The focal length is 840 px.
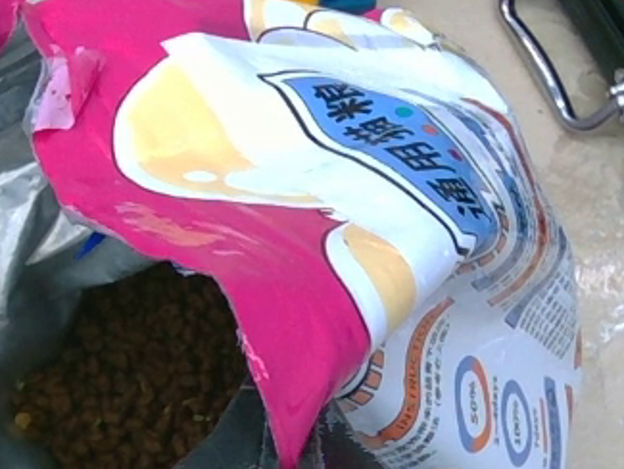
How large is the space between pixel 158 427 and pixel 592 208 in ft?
0.859

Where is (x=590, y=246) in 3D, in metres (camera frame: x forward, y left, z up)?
(0.455, -0.151, -0.007)

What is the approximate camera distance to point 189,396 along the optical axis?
36.8cm

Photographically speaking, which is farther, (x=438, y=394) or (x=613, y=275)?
(x=613, y=275)

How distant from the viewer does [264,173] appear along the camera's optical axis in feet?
0.471

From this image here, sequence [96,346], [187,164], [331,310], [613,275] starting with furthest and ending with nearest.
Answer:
[613,275] → [96,346] → [187,164] → [331,310]

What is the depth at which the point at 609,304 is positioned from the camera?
445 mm

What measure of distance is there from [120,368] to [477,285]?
0.243m

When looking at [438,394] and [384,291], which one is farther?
[438,394]

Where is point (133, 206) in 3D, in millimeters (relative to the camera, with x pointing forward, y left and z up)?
(136, 29, 4)

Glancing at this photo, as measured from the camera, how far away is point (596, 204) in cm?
46.2

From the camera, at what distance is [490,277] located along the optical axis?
16.4 cm

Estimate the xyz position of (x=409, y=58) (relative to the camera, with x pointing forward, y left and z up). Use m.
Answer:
(0.189, -0.022, 0.039)

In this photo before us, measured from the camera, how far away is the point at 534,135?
47.4cm

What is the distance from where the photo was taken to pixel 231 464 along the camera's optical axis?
0.100 m

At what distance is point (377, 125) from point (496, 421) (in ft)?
0.206

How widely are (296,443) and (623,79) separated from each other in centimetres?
40.0

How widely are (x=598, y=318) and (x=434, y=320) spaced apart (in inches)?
12.51

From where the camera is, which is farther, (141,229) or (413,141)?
(413,141)

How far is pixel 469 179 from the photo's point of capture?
159 mm

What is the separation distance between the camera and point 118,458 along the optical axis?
1.174 feet

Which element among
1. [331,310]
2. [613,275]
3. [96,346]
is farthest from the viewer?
[613,275]

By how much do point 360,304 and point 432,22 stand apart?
0.402 meters
